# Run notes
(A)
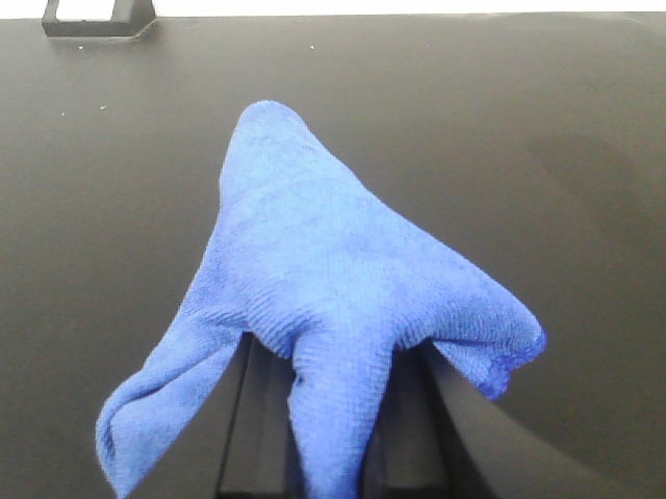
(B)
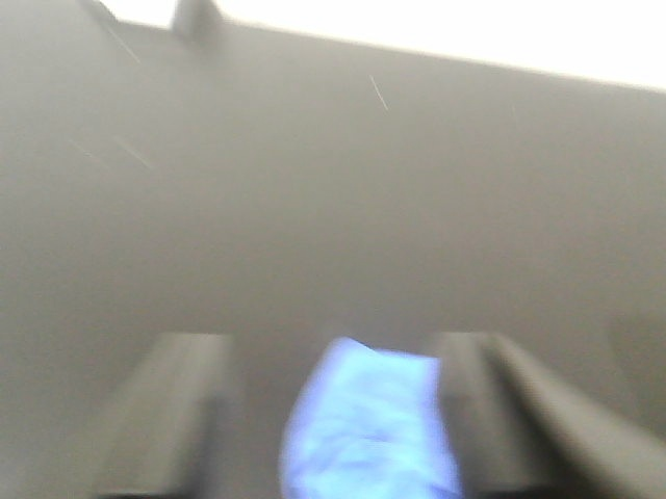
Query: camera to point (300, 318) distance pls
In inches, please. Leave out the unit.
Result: 17.1
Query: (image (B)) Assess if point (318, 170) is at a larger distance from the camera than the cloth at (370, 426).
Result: Yes.
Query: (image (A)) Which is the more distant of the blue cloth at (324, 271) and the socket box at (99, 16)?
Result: socket box
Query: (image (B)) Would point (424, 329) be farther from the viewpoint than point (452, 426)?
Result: Yes.
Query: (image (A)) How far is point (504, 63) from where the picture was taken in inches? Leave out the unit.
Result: 24.9
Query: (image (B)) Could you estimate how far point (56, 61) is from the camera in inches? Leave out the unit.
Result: 28.1
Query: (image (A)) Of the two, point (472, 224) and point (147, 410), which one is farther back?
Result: point (472, 224)
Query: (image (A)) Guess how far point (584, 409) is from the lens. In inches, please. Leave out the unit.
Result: 10.8
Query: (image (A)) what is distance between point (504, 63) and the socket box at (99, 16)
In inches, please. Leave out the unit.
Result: 22.7
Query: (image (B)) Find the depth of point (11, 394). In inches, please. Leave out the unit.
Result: 15.3
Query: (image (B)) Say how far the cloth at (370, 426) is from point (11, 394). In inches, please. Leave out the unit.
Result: 10.6
